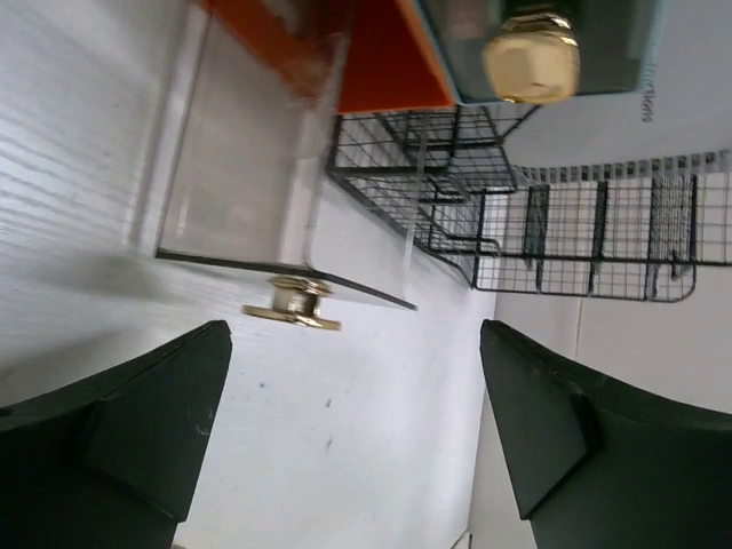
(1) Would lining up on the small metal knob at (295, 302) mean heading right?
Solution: No
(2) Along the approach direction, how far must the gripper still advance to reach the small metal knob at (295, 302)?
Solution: Approx. 0.017 m
